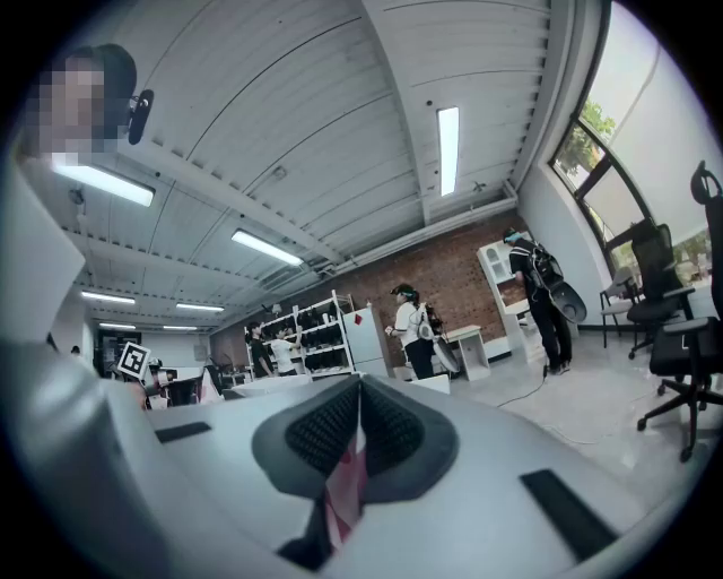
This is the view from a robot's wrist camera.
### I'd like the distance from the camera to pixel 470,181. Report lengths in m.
2.26m

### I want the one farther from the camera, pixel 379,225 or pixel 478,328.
Pixel 379,225

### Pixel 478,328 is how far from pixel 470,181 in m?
2.36m

